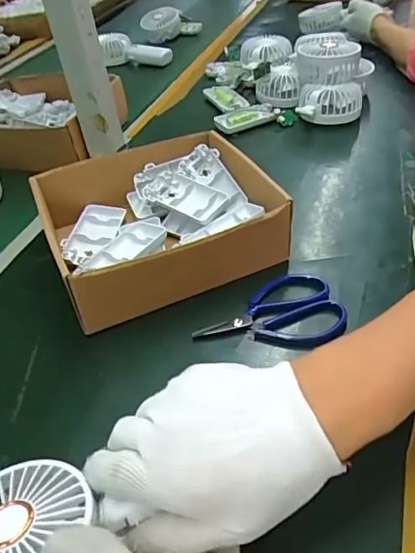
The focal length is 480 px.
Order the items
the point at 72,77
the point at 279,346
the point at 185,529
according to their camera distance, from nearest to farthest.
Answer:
the point at 185,529 → the point at 279,346 → the point at 72,77

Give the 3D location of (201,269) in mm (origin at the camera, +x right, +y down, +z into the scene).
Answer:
(-5, -6, 417)

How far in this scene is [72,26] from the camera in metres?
0.530

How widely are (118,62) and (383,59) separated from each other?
50.1 cm

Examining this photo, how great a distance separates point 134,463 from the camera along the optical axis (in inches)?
9.95

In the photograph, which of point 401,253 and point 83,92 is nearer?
point 401,253

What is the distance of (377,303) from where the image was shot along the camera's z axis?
42.3cm

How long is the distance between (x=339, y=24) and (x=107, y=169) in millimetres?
699

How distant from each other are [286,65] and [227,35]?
1.097 feet

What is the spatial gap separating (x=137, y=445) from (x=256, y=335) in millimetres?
167

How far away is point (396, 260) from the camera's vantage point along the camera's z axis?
1.504ft

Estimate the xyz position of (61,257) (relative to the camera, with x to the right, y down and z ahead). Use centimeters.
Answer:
(-13.9, -1.8, 45.8)

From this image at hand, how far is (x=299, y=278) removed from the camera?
1.458 ft

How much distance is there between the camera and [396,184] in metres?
0.555

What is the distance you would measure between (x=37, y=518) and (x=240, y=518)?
11.4cm

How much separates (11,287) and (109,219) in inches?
5.16

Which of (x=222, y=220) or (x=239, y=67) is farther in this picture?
(x=239, y=67)

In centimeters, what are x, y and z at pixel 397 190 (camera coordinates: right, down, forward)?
(21.9, -9.9, 54.5)

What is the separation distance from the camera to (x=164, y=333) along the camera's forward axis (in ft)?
1.338

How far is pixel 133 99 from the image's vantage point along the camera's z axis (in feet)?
3.335

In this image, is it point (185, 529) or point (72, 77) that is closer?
point (185, 529)

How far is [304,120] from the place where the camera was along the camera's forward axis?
67.3 cm

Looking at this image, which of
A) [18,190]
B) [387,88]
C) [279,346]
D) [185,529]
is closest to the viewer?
[185,529]
